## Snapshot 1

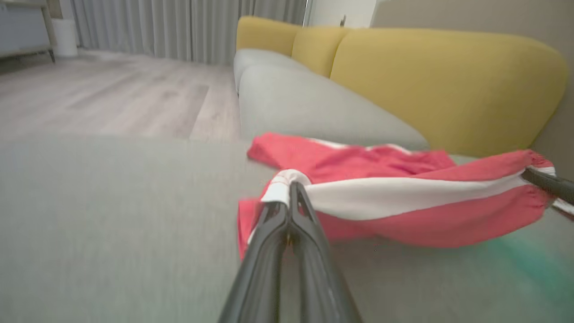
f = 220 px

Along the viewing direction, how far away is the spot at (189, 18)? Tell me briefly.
Approximately 288 centimeters.
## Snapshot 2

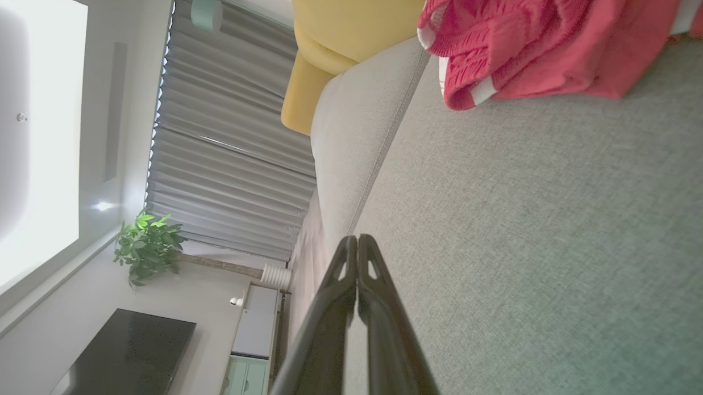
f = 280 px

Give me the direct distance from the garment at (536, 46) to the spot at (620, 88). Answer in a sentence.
I'd say 4 centimeters.
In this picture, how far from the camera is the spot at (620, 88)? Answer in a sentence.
The camera is 12 centimeters from the spot at (620, 88).
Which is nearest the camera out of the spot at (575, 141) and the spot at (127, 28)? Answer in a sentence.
The closer one is the spot at (575, 141).
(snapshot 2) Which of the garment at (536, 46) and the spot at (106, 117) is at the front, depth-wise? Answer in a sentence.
The garment at (536, 46) is closest.
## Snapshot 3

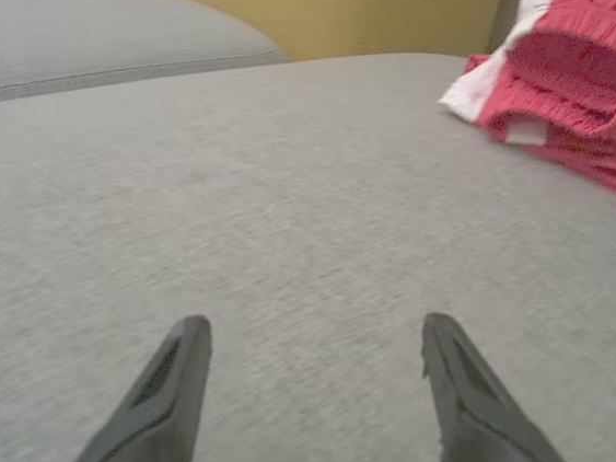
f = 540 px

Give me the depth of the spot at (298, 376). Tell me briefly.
Roughly 13 centimeters.
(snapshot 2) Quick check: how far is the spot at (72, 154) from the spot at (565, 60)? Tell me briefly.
approx 359 centimeters
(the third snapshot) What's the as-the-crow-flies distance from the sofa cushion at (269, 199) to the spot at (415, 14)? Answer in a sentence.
It's about 56 centimeters.
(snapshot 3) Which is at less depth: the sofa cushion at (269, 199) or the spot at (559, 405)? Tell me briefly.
The spot at (559, 405).
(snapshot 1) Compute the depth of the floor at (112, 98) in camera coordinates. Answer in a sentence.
The floor at (112, 98) sits about 142 centimeters away.
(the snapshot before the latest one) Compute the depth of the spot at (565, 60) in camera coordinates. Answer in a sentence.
I'd say 13 centimeters.
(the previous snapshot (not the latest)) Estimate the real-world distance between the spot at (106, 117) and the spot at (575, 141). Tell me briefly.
Around 411 centimeters, point to point.
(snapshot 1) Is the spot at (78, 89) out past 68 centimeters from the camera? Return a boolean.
true
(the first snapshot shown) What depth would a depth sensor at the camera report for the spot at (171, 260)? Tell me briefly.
Roughly 16 centimeters.
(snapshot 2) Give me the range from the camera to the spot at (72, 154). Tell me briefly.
Maybe 253 centimeters.
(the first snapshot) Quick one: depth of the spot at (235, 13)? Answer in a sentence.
It's 296 centimeters away.
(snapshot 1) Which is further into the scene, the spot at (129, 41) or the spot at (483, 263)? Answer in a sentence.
The spot at (129, 41), it's more distant.
